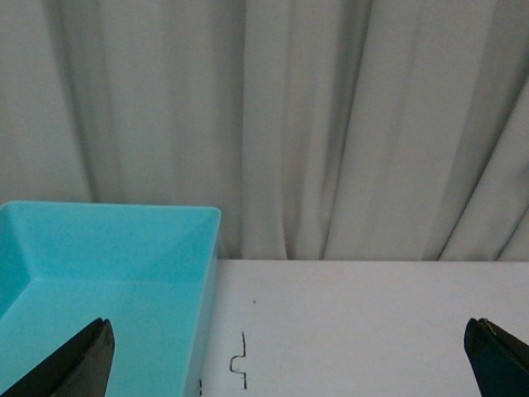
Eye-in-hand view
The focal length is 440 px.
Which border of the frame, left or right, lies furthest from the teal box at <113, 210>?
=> right
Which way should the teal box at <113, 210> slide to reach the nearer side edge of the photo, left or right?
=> left
